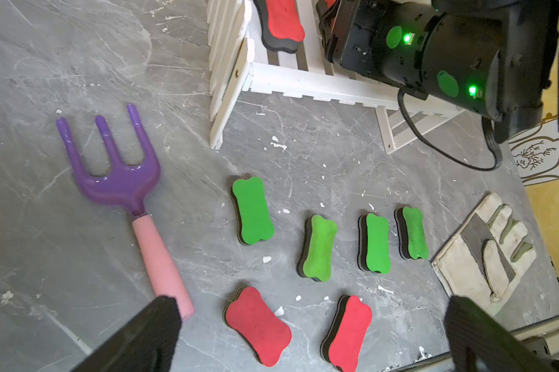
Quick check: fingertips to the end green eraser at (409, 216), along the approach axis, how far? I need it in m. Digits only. 0.281
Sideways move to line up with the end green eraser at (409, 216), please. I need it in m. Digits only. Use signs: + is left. -0.154
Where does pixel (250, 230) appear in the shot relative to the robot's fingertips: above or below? above
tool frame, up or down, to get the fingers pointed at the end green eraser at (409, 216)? down
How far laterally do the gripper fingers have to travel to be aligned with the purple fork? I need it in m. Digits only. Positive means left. +0.188
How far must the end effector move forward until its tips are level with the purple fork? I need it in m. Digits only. 0.180
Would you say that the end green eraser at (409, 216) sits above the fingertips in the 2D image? yes
